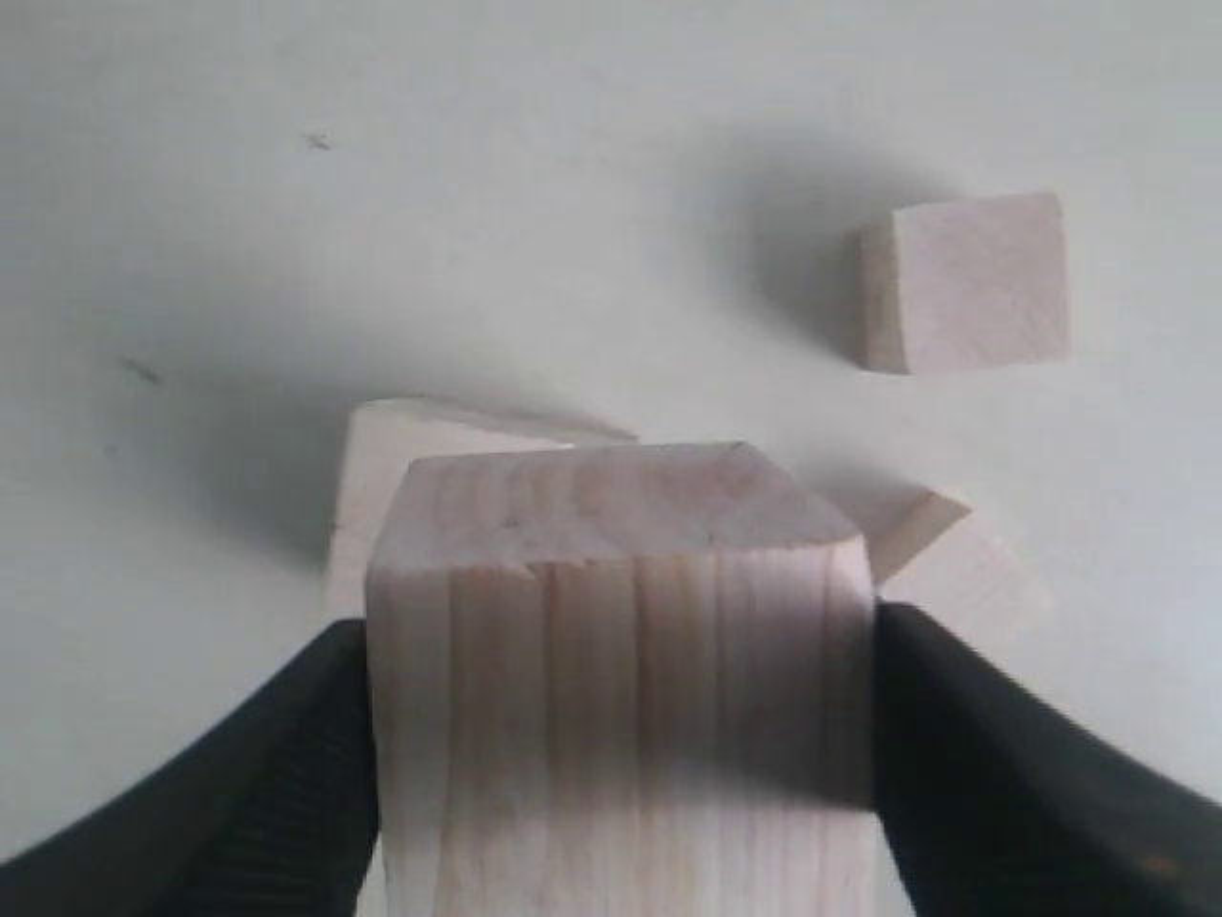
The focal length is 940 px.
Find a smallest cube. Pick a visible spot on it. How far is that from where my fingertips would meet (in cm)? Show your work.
Where the fingertips would meet: at (620, 685), depth: about 12.0 cm
Smallest cube: at (965, 276), depth: about 27.3 cm
Forward = object depth - fingertip depth = 27.3 - 12.0 = 15.3 cm
Right of the fingertips: about 10.1 cm
Down from the fingertips: about -7.5 cm
Distance = sqrt(forward^2 + right^2 + down^2) = sqrt(15.3^2 + 10.1^2 + (-7.5)^2) = 19.8 cm
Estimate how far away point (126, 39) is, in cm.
32.9
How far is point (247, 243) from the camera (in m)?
0.334
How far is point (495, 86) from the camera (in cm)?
32.4
